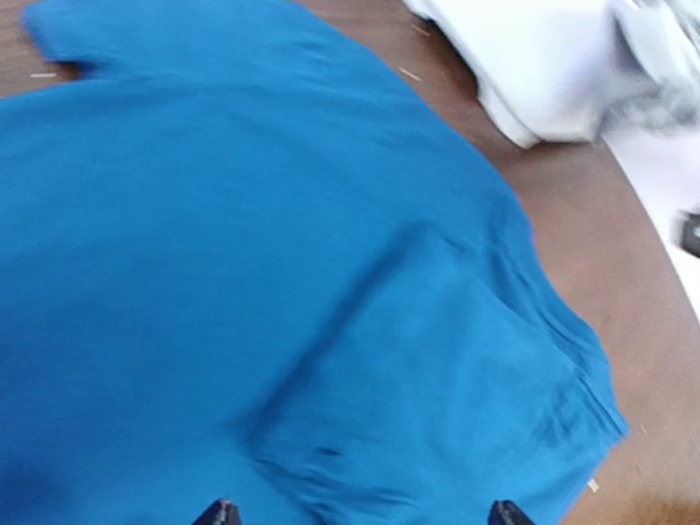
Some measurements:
Please tell me the depth of the surface at [169, 192] as seen from the camera.
Answer:
Around 218 millimeters.
Estimate the distance from the camera to the surface at [606, 71].
Answer:
Approximately 291 millimeters.
What is the distance between the camera and the surface at [504, 155]?
Answer:
The depth is 381 millimeters.
What is the true 3D distance from the surface at [71, 125] to the surface at [504, 155]?
Answer:
334 millimeters
